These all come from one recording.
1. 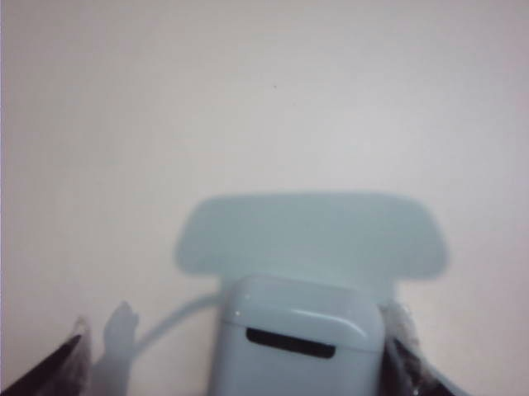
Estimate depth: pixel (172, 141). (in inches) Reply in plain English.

The z-distance from the camera to pixel (172, 141) is 5.6 in.

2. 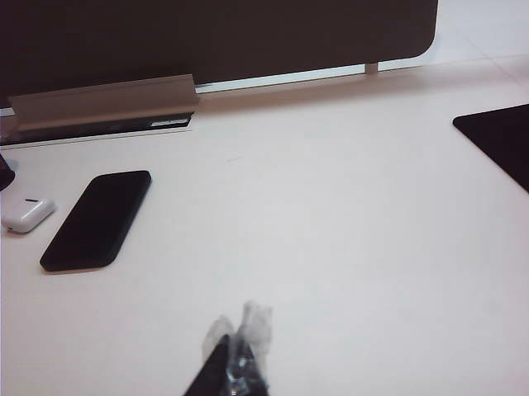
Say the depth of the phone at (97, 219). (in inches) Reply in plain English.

The distance from the camera to the phone at (97, 219) is 17.6 in.

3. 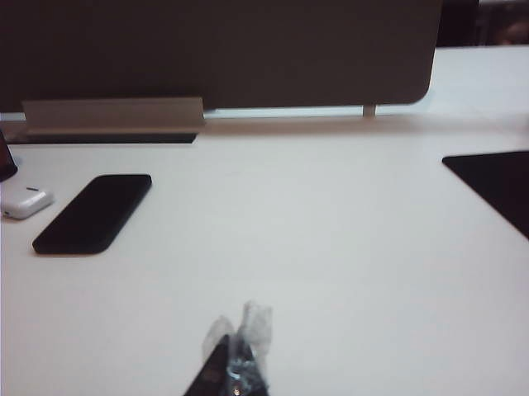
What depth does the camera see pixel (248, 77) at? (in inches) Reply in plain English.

Measured from the camera, pixel (248, 77) is 28.4 in away.

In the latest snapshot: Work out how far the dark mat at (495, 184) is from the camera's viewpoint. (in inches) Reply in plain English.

From the lens, the dark mat at (495, 184) is about 18.9 in away.

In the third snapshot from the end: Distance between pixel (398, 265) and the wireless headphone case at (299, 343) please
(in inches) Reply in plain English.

The estimated distance from the wireless headphone case at (299, 343) to pixel (398, 265) is 1.6 in.

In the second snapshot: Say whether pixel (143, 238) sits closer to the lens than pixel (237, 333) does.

no

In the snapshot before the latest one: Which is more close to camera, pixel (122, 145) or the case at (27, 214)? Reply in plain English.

Comparing pixel (122, 145) and the case at (27, 214), the smaller distance from the camera belongs to the case at (27, 214).

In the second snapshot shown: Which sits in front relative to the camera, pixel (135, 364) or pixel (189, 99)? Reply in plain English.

Between pixel (135, 364) and pixel (189, 99), the one that comes first in depth is pixel (135, 364).

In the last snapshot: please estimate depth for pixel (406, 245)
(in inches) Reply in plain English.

From where the picture was taken, pixel (406, 245) is about 15.2 in away.

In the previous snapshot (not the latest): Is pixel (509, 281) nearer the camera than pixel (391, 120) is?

yes

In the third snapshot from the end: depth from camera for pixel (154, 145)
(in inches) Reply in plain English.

Pixel (154, 145) sits 5.6 in from the camera.

